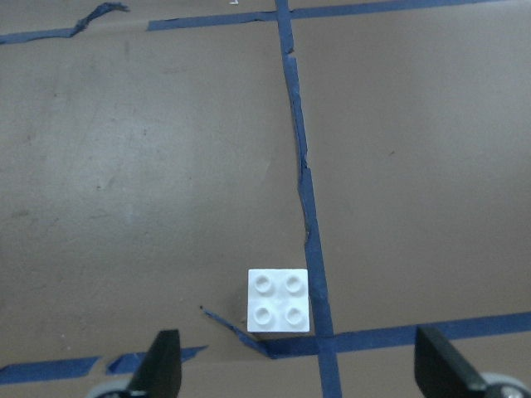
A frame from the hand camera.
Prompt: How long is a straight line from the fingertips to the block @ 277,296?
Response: The block @ 277,296 is 41 millimeters away.

